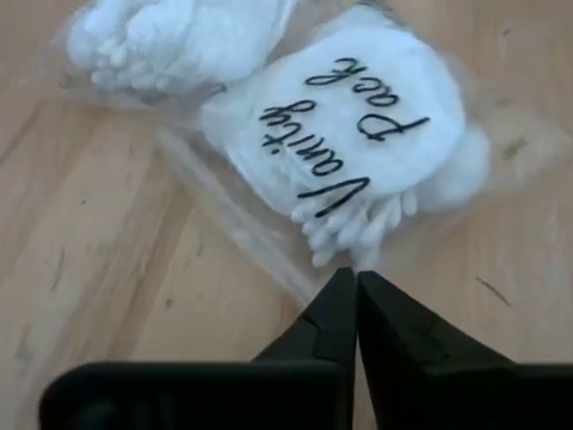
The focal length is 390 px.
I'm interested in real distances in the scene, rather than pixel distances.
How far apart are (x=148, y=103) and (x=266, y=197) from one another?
67 millimetres

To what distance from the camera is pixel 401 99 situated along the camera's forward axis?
12.0 centimetres

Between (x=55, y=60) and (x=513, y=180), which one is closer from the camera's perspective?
(x=513, y=180)

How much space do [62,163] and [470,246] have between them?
0.147 m

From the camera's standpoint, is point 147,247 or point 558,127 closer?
point 147,247

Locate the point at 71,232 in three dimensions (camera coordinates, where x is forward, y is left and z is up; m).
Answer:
(0.131, 0.070, -0.006)

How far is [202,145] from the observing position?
146 millimetres

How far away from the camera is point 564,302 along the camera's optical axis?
4.60 inches

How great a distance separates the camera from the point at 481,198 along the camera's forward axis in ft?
0.442

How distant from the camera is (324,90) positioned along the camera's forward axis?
0.125 metres

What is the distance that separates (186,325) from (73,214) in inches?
2.21

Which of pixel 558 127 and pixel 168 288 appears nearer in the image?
pixel 168 288

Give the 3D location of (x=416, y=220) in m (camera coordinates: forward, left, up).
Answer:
(0.131, -0.045, -0.002)

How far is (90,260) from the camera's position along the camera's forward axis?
12.7 cm

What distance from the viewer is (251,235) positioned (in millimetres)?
130

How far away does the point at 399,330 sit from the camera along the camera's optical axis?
66 millimetres

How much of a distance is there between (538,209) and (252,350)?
0.111 metres
